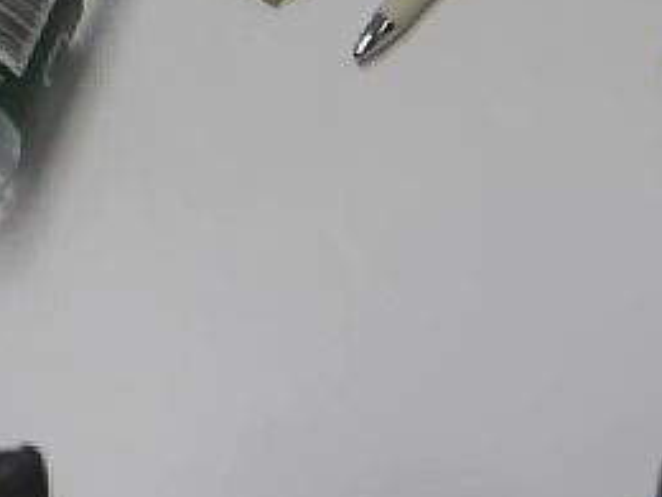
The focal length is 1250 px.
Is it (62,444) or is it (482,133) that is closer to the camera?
(62,444)

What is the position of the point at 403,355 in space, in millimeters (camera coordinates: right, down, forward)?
(21, 30, 358)

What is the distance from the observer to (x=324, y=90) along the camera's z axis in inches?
15.79

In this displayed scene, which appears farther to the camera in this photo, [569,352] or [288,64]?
[288,64]

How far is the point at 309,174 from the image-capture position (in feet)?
1.27

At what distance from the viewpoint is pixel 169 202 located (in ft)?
1.25

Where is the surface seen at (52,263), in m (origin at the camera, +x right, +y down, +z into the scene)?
(-0.083, 0.004, 0.373)

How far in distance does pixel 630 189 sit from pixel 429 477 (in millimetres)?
111

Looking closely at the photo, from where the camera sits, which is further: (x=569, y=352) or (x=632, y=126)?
(x=632, y=126)

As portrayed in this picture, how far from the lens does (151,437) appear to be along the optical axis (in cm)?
34.8

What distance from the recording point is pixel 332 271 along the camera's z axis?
0.37 metres

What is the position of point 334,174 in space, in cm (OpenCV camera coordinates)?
(0.1, -2.3, 38.6)

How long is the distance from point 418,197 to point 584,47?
0.08 metres

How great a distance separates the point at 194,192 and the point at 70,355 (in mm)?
63

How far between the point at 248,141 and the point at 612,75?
11.9 centimetres

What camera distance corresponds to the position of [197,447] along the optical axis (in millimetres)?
346

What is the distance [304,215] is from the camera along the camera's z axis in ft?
1.25

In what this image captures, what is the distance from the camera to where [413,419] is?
1.145 ft

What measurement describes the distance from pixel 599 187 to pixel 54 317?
0.17m

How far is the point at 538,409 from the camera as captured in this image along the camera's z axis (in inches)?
13.77

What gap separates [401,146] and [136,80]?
8.9cm
